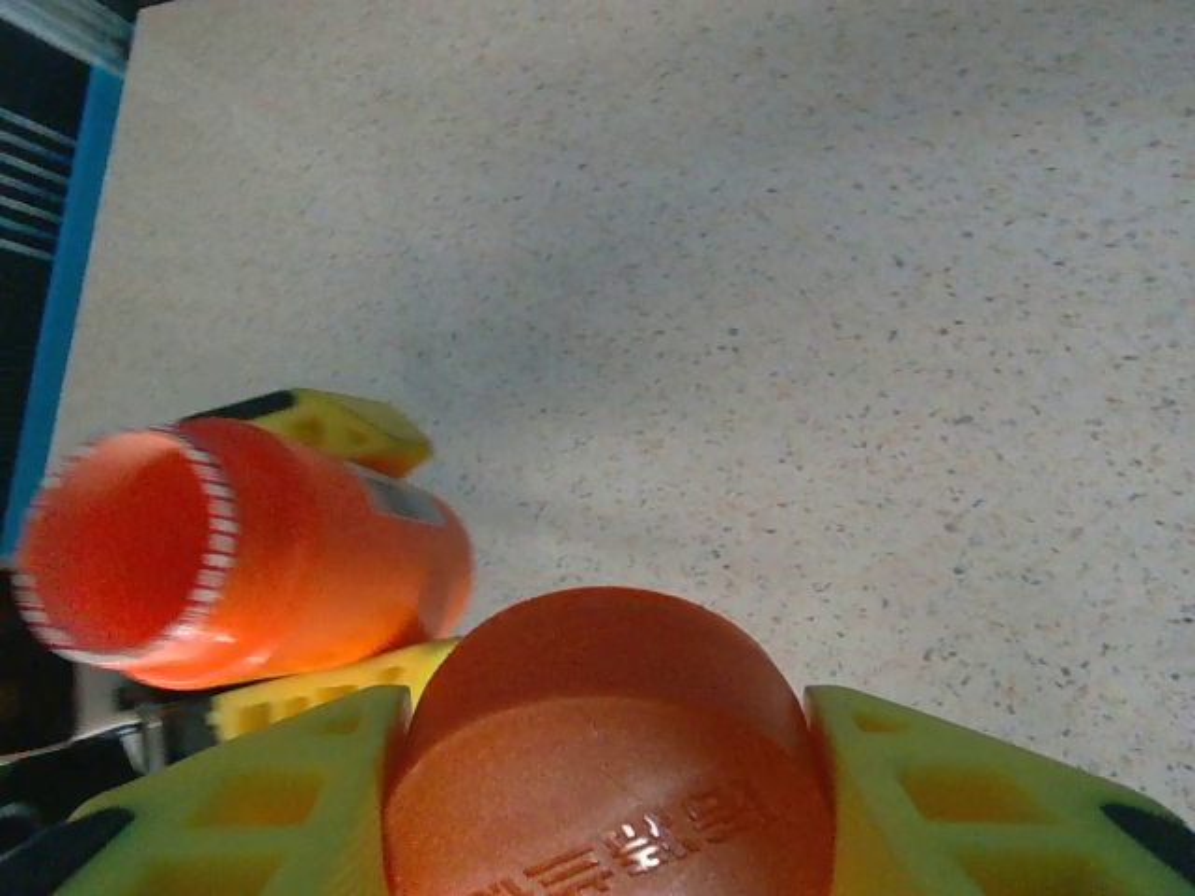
Query: If you set aside whichever of the orange cap seen at x=609, y=747 and the bottle seen at x=282, y=549 is farther from the camera, is the bottle seen at x=282, y=549 what remains?
Result: no
Query: If the camera's view of one object were obstructed by the other after lining them up, which would be getting obstructed, the bottle seen at x=282, y=549 or the orange cap seen at x=609, y=747?
Result: the bottle
Query: If this photo were rotated 180 degrees, which would then sit nearer the bottom edge, the orange cap seen at x=609, y=747 or the bottle seen at x=282, y=549?
Result: the bottle
Query: Exchanging the orange cap seen at x=609, y=747 with the bottle seen at x=282, y=549, does the bottle seen at x=282, y=549 travel toward the image's left or right side?
Result: right
Query: If a laser pointer held at the bottle seen at x=282, y=549 put its dot on the orange cap seen at x=609, y=747, in which direction across the image was it shining, left or right?
Result: right
